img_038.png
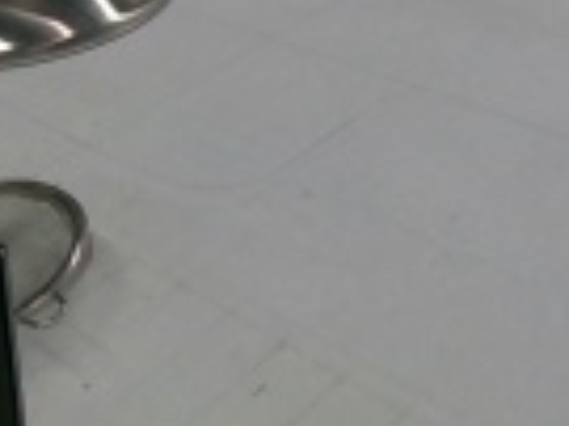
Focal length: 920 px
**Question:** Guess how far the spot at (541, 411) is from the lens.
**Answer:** 0.213 metres.

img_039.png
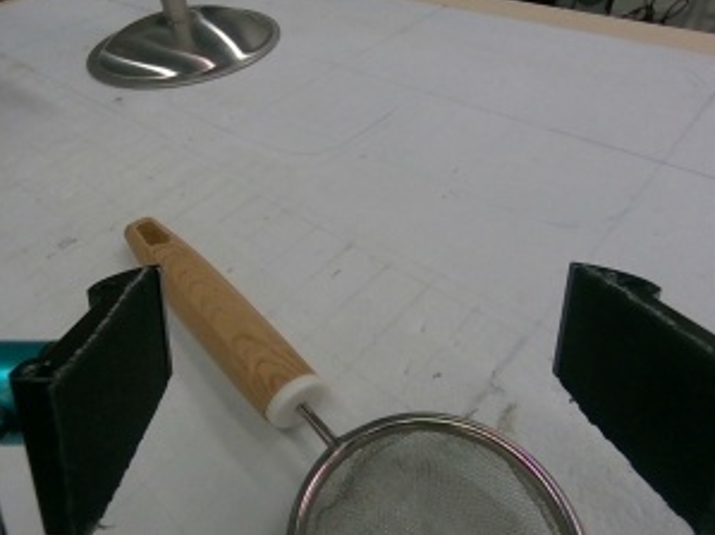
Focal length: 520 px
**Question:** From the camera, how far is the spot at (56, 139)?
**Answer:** 0.298 metres.

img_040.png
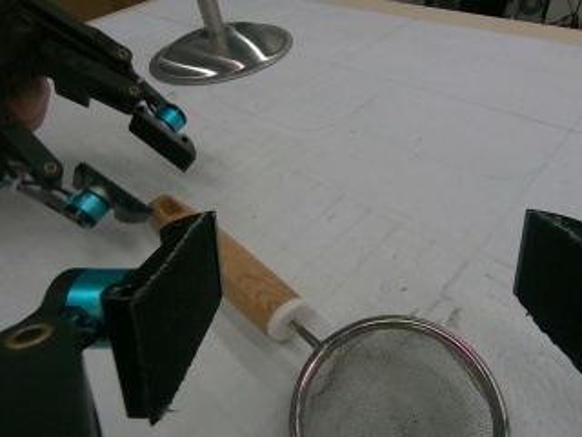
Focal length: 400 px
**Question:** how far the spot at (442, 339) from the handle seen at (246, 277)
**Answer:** 0.084 metres.

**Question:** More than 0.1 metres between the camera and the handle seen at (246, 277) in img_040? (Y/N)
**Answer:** Y.

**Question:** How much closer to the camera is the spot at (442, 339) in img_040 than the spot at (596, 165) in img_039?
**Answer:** 0.103 metres.

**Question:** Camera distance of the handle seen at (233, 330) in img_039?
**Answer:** 0.163 metres.

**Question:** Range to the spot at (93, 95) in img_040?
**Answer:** 0.226 metres.

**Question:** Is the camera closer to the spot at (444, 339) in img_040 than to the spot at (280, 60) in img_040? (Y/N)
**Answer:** Y.

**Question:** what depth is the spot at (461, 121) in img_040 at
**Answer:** 0.257 metres.

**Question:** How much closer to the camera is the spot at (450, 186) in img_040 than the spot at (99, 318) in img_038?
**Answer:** 0.037 metres.

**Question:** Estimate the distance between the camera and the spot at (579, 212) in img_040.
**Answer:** 0.183 metres.

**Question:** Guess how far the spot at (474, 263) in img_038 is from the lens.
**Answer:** 0.258 metres.

